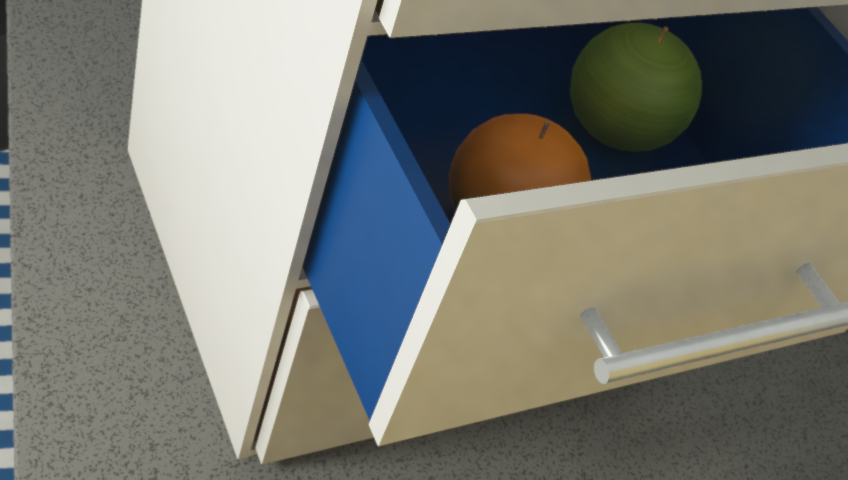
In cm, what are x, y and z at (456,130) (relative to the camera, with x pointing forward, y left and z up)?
(69.4, -2.0, 6.6)

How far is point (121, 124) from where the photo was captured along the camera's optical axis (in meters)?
0.874

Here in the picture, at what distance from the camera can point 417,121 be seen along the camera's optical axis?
2.265 feet

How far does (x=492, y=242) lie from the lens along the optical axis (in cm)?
43.8

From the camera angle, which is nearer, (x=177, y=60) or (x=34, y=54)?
(x=177, y=60)

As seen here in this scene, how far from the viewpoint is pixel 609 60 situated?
0.676 meters

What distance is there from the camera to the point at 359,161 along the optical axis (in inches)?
20.18

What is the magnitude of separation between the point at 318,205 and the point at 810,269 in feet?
0.797

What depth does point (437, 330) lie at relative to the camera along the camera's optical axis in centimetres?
47.3

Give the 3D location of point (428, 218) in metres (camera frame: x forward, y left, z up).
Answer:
(0.460, -0.002, 0.009)

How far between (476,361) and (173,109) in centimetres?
31.6

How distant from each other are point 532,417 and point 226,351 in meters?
0.221

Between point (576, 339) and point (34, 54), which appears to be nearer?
point (576, 339)

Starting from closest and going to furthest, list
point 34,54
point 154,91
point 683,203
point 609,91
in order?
1. point 683,203
2. point 609,91
3. point 154,91
4. point 34,54

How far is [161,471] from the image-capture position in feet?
2.279

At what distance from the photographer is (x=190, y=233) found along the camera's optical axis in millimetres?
736

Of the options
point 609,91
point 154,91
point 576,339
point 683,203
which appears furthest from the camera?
point 154,91

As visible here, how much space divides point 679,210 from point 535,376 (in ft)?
0.379

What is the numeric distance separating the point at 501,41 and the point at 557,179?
7.94 inches

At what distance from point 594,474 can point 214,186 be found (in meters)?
0.319

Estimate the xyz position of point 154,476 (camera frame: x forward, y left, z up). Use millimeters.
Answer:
(691, 161, -142)

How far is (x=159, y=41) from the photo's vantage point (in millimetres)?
736

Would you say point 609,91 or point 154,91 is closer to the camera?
point 609,91
